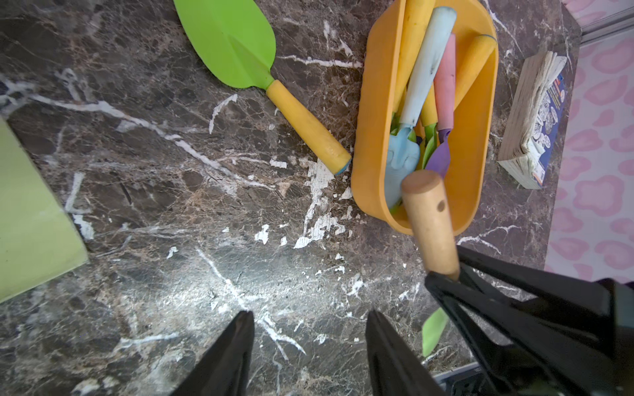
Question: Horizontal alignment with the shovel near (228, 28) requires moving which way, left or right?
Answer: left

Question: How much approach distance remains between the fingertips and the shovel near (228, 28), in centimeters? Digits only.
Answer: 17.0

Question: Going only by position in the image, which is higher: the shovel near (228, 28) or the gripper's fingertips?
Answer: the shovel near (228, 28)

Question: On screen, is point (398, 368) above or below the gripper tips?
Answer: below

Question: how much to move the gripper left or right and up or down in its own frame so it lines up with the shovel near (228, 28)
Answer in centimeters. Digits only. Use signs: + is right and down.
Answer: (-7.0, -12.4)

